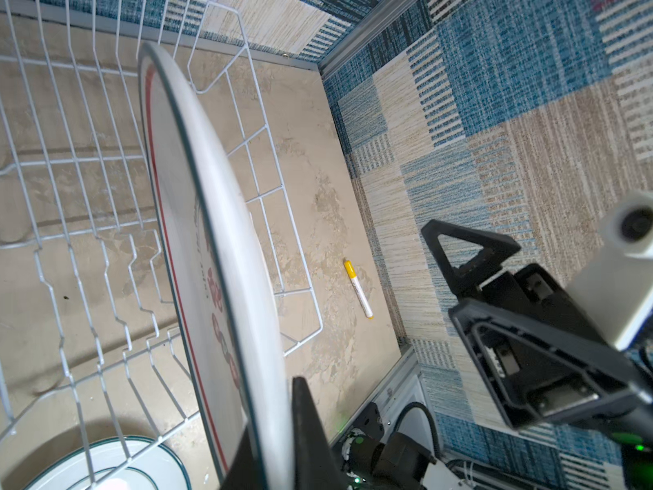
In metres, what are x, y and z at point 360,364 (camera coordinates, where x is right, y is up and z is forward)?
(0.069, -0.243, 0.623)

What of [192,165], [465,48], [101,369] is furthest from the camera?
[465,48]

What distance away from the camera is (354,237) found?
67.8 cm

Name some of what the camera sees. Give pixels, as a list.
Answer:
- round white plate [232,254]

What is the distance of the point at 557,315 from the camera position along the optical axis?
21.1 centimetres

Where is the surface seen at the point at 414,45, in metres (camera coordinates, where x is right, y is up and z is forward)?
(0.179, 0.393, 0.599)

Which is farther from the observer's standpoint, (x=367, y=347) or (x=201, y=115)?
(x=367, y=347)

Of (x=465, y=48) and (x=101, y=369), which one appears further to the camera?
(x=465, y=48)

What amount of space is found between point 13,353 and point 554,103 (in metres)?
0.798

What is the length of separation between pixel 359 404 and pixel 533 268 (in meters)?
0.240

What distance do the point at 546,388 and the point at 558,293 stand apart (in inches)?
2.93

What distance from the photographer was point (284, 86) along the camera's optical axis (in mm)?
582

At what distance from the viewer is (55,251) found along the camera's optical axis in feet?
0.879

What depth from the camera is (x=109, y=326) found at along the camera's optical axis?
0.298m

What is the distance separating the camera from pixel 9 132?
9.79 inches

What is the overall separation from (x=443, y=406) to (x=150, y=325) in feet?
2.467

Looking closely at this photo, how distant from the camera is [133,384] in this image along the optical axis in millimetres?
309

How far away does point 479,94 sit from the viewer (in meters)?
0.556
